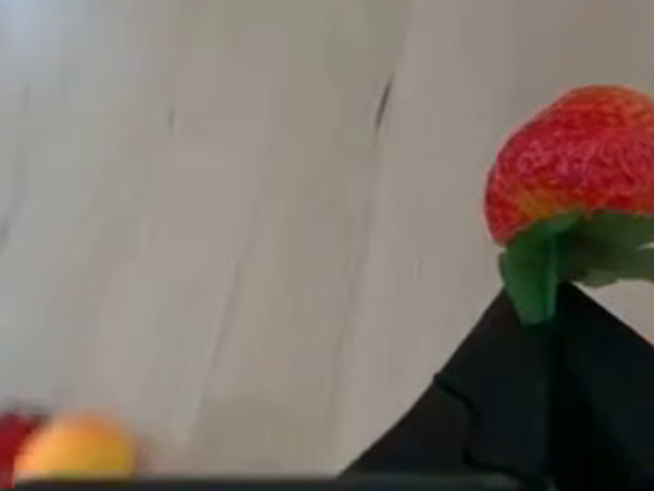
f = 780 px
(1) Checking: how far is the spot at (340, 263) from my camera right now? Roughly is fine.
Solution: 11 inches
(2) Camera-to-spot at (99, 143) range? Roughly is fine.
Solution: 13 inches
(3) In the actual world, the spot at (506, 355) is how far from the spot at (388, 87)? Roughly is fine.
Solution: 10 inches
(4) How far away from the viewer does the spot at (393, 25) sit? Roughly is fine.
Solution: 13 inches
(5) What is the distance between the spot at (99, 143) and the spot at (222, 249), measured point to point? Roughly is fine.
Solution: 3 inches
